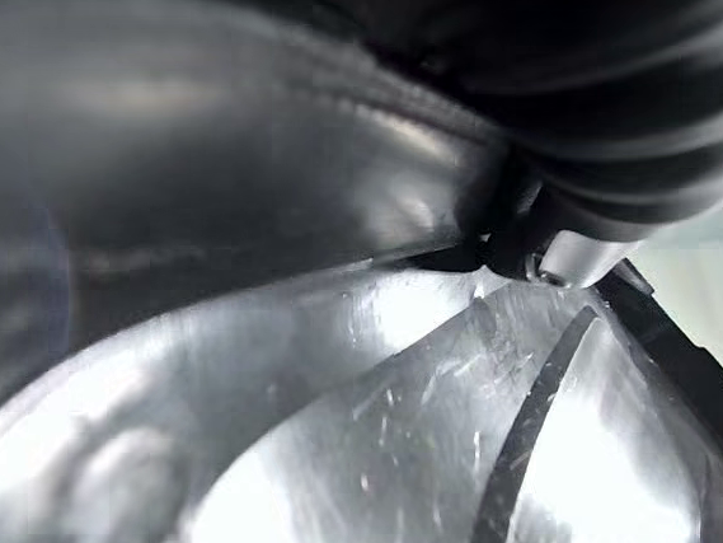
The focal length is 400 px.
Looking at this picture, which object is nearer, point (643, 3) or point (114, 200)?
point (643, 3)

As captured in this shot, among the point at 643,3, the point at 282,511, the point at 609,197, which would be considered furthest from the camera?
the point at 282,511

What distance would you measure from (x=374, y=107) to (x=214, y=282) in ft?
0.16

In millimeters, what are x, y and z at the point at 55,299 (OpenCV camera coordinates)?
(-56, 5, 74)

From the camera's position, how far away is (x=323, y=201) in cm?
8.6

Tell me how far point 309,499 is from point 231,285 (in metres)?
0.06

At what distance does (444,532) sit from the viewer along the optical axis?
0.348 ft

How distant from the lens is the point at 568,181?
0.06m

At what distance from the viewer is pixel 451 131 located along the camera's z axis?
0.08m

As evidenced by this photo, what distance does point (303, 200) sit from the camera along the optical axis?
0.08 metres

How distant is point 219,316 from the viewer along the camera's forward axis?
0.10 m

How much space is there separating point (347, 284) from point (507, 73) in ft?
0.23

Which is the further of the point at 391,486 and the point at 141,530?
the point at 391,486

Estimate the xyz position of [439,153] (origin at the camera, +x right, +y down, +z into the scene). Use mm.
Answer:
(17, -26, 88)

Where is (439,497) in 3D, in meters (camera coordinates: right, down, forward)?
(0.022, 0.065, 0.110)

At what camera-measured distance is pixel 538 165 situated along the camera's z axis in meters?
0.07

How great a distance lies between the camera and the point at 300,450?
9.9 centimetres

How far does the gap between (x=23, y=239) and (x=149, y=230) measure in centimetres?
1.8

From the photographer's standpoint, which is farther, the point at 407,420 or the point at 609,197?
the point at 407,420

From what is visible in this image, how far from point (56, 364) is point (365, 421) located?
0.242 feet

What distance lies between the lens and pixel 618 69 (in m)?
0.05

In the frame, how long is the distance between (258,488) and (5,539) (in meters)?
0.04

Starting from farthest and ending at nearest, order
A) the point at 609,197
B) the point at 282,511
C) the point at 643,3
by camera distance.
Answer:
the point at 282,511, the point at 609,197, the point at 643,3
